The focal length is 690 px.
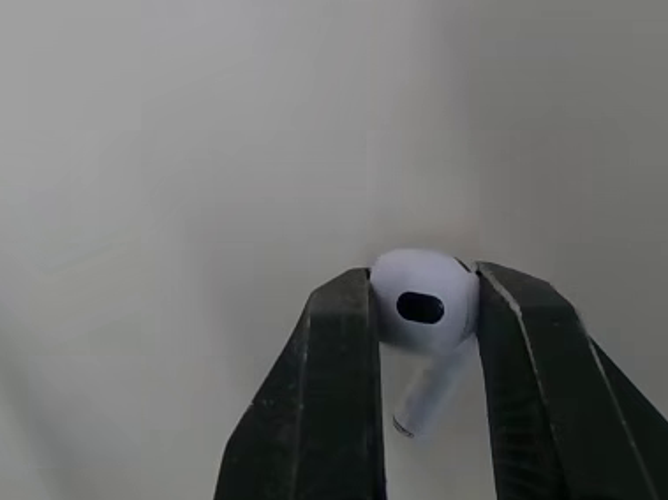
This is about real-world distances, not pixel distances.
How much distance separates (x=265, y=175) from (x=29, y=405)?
0.072 metres

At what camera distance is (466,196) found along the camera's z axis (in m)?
0.108

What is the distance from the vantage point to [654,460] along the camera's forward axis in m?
0.062

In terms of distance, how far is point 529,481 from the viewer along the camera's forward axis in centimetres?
6.8

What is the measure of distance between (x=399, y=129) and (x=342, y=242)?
0.068 ft

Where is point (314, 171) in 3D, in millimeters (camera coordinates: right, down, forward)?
(-3, -12, 109)

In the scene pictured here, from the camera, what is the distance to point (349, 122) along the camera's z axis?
10.6 centimetres

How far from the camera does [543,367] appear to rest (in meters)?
0.070

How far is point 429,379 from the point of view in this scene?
0.105 m

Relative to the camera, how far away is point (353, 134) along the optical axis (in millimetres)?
106

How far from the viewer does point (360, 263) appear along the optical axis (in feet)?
0.372

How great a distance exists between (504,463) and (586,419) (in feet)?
0.048

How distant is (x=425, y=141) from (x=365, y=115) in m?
0.010

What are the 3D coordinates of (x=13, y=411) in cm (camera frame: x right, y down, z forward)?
(-6.4, 3.2, 14.2)

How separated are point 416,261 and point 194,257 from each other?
0.139 ft

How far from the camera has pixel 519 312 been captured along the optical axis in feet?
0.253

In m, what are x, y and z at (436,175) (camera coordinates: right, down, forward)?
(0.016, -0.012, 0.108)
